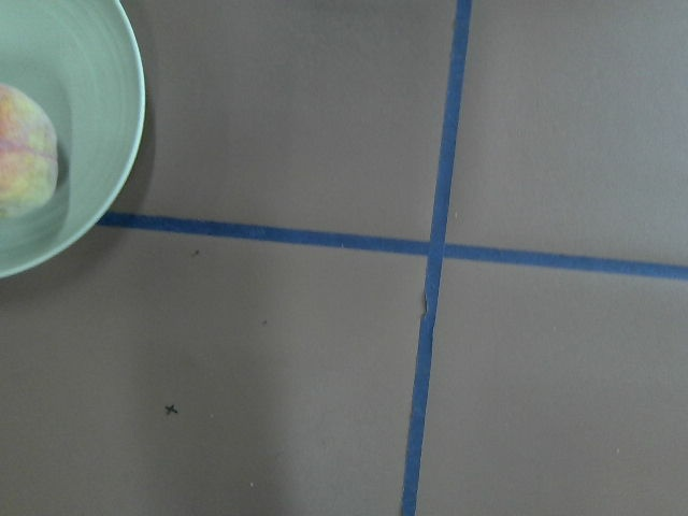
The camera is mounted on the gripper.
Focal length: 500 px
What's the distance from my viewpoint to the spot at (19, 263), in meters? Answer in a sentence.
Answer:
Measured from the camera, the spot at (19, 263) is 0.295 m away.
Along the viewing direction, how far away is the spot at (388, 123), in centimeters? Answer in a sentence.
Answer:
The spot at (388, 123) is at a depth of 33.1 cm.
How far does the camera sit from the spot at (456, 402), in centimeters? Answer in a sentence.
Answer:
Along the camera's viewing axis, the spot at (456, 402) is 34.1 cm out.
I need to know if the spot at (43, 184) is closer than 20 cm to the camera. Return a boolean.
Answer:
false
